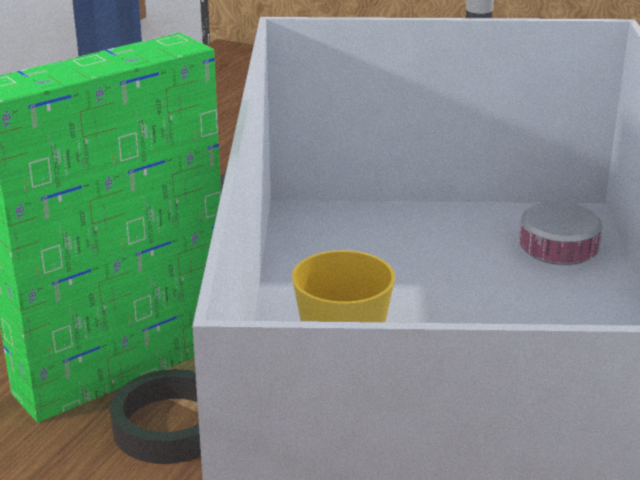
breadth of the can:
8 centimeters
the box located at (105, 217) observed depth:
94 centimeters
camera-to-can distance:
119 centimeters
